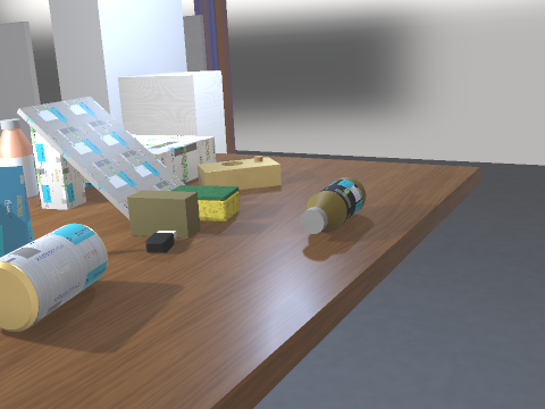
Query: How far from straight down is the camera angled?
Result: About 75°.
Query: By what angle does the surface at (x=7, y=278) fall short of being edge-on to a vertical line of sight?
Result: About 0°.
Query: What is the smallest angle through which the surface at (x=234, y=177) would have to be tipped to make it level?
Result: About 90°.
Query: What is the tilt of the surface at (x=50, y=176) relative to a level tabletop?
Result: About 90°.
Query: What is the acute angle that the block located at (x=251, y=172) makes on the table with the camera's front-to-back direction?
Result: About 75°.
